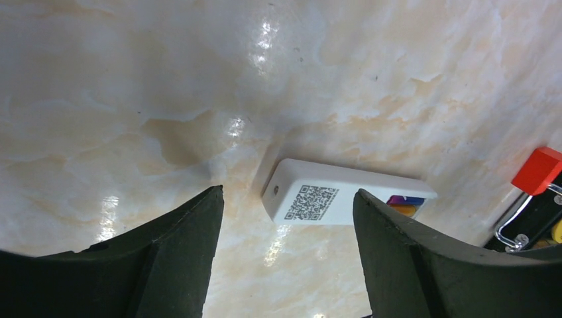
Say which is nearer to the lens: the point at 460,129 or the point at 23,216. The point at 23,216
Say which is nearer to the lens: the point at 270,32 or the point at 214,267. The point at 270,32
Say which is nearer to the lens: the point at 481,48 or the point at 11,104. The point at 11,104
